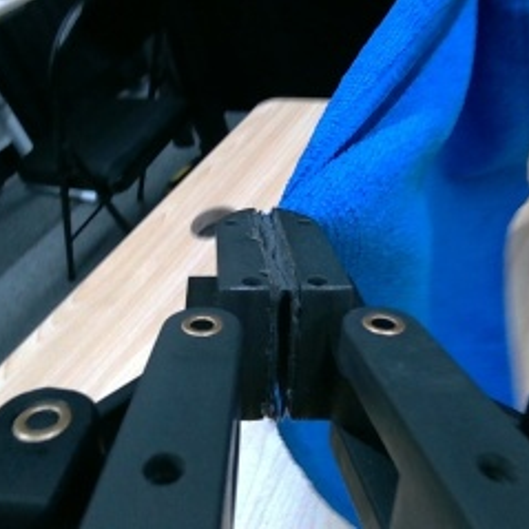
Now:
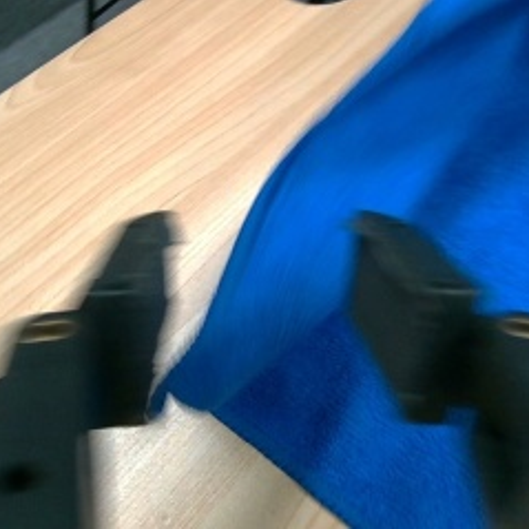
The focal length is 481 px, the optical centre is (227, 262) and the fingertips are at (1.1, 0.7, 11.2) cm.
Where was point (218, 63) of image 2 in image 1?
[161, 285]
